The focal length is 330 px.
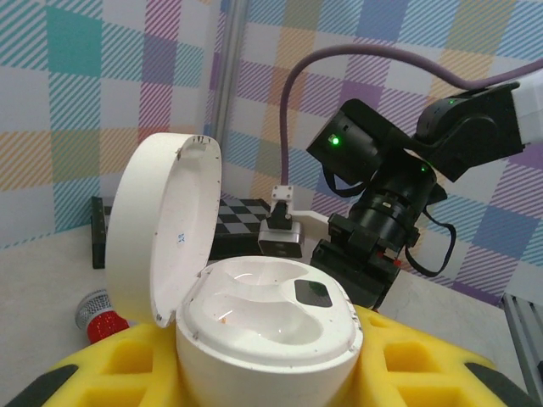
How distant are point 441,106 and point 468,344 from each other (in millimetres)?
379

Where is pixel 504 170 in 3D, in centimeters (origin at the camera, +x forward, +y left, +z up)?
(62.9, -45.4, 6.4)

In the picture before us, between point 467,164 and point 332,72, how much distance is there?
0.534 m

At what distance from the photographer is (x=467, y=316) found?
0.560 meters

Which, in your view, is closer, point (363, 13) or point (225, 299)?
point (225, 299)

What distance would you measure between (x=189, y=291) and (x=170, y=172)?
0.027m

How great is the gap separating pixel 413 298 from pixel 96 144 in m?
0.627

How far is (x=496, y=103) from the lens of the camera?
0.868 feet

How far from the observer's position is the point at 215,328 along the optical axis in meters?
0.059

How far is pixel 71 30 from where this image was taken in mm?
500

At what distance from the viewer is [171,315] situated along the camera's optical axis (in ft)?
0.240

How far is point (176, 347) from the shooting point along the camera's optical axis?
6.5 cm

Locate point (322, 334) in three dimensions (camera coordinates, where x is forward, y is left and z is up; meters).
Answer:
(0.060, -0.010, -0.024)

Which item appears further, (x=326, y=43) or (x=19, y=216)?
(x=326, y=43)

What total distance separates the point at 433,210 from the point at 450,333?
279mm

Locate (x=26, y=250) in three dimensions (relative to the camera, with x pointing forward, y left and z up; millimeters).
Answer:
(494, 360, -69)

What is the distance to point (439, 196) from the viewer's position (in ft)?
1.078

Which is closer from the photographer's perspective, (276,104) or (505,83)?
(505,83)

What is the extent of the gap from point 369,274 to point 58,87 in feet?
1.730

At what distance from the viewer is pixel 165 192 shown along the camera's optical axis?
0.194 feet

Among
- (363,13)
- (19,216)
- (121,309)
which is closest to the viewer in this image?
(121,309)

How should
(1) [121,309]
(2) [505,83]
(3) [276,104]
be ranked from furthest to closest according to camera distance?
(3) [276,104] → (2) [505,83] → (1) [121,309]

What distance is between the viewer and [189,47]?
72.5cm
